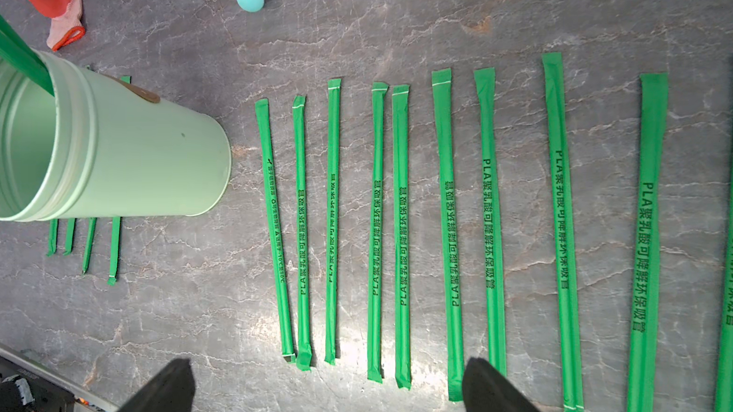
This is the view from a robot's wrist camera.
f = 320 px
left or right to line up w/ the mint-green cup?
Left.
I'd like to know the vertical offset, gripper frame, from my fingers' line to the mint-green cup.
Up: 2.4 cm.
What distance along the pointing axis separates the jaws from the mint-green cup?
12.8 cm.
